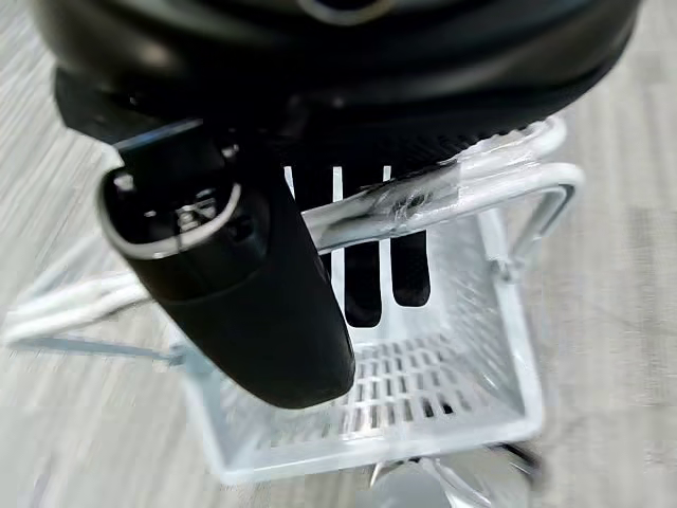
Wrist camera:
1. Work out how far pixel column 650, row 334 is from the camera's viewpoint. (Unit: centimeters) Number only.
56.7
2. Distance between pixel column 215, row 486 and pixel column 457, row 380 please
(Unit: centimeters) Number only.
56.6
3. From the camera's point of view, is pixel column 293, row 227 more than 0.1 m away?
no
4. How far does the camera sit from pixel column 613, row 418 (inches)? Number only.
21.0
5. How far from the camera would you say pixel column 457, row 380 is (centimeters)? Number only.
35.3
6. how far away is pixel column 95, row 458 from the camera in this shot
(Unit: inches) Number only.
28.5
